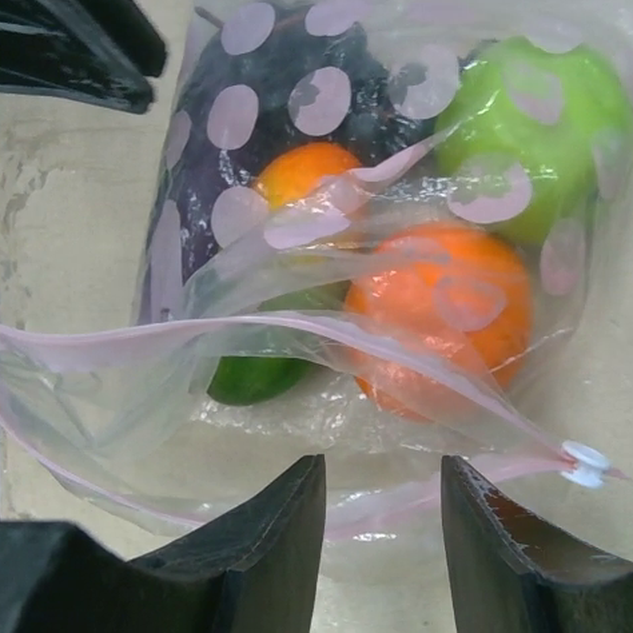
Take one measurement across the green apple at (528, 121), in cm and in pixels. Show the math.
Physical span ~ 5.9 cm
Edges: (471, 64), (597, 190)
Apparent span = sqrt((597 - 471)**2 + (190 - 64)**2) = 178 px
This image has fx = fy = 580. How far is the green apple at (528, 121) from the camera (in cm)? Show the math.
Depth = focal length * physical span / apparent span = 580 * 5.9 / 178 = 19.2 cm
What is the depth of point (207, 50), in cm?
24.7
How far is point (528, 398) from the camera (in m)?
0.255
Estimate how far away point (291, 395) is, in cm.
27.1
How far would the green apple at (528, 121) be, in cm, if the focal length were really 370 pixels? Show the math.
Depth = focal length * physical span / apparent span = 370 * 5.9 / 178 = 12.3 cm
